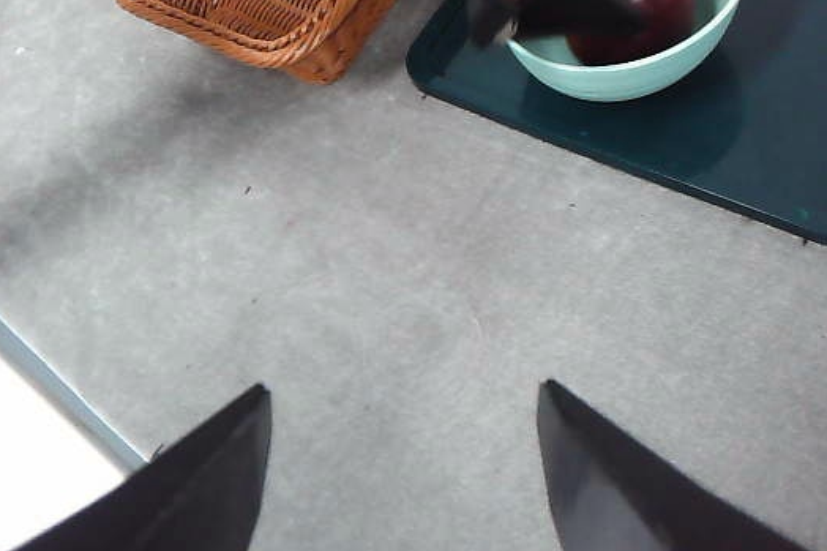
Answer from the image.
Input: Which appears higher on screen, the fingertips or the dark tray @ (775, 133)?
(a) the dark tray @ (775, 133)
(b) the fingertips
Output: (a) the dark tray @ (775, 133)
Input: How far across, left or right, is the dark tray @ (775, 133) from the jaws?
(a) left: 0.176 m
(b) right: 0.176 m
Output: (b) right: 0.176 m
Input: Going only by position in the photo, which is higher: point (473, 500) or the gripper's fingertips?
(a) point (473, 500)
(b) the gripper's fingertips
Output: (b) the gripper's fingertips
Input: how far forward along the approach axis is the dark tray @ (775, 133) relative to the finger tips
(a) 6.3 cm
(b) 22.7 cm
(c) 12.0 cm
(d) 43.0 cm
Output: (b) 22.7 cm
